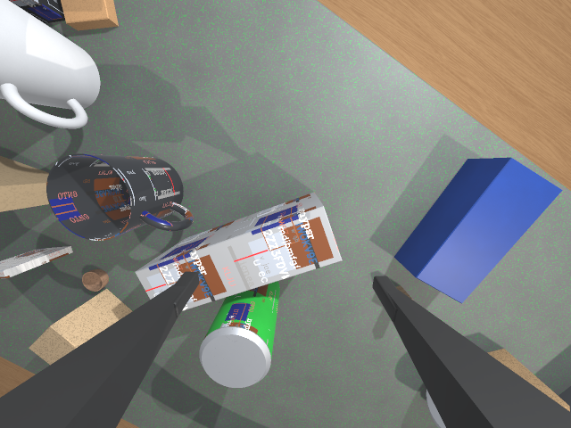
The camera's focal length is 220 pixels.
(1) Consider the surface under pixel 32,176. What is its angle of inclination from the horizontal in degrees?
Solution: about 90°
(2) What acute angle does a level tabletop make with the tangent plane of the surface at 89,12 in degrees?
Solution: about 0°
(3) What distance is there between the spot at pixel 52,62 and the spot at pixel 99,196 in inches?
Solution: about 5.1in
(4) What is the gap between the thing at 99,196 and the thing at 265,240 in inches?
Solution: about 0.7in
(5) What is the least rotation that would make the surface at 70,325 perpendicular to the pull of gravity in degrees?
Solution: about 90°
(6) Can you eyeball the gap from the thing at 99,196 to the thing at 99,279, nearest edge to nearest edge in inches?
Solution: about 4.4in
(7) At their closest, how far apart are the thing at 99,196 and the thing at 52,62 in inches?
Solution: about 1.6in
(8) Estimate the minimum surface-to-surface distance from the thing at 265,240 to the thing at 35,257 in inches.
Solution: about 6.6in
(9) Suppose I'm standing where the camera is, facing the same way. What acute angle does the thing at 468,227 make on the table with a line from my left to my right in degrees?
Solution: about 60°
